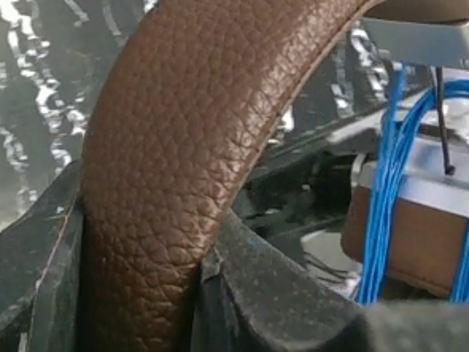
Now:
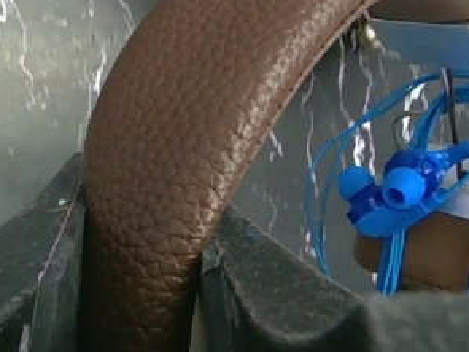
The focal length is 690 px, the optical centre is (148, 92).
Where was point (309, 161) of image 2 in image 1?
[109, 21]
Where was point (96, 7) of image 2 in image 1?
out of view
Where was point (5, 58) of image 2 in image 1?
out of view
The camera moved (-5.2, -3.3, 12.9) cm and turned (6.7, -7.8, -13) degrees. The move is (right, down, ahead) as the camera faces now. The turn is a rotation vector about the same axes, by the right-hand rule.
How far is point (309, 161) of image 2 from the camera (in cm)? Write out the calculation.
In image 1: (109, 21)
Lens distortion: small
Without the rotation = (109, 21) rotated by (-6.7, 7.8, 13) degrees = (210, 105)
Shift in x = 210 - 309 = -99 px
Pixels from centre = 210 - 148 = 62 px
Depth = (focal length × move right - pixels from centre × move ahead) / shift = (690 × (-5.2) - 62 × 12.9) / (-99) = (-3588 - 799.8) / (-99) = -4387.8 / (-99) = 44.3 cm
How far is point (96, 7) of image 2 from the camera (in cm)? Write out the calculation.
In image 1: out of view, so can't triangulate
Estimated depth ≈ 38.3 cm
